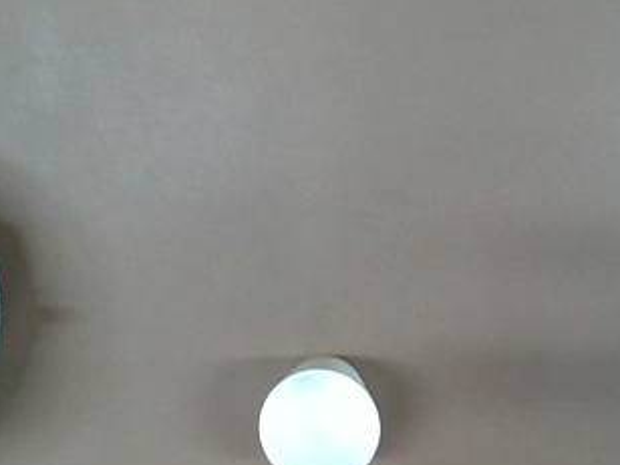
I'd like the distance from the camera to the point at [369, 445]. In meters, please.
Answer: Roughly 0.483 m
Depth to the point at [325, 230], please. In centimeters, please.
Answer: Roughly 56.1 cm
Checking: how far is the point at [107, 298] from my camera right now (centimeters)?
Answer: Roughly 57.4 cm
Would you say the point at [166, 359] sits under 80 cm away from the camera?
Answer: Yes
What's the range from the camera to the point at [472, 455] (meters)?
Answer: Roughly 0.567 m
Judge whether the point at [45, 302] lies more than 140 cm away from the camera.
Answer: No
